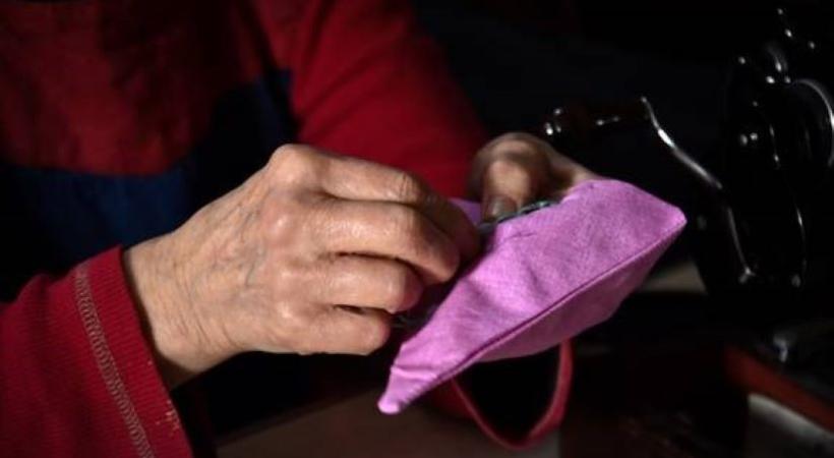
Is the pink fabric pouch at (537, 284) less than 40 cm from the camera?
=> no
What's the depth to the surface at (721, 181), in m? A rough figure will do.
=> 0.65 m
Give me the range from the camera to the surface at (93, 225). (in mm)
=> 690 mm
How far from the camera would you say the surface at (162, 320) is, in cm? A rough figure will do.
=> 55 cm
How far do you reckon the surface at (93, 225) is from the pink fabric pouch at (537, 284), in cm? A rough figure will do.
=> 24 cm
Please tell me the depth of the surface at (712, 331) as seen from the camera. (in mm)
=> 680 mm
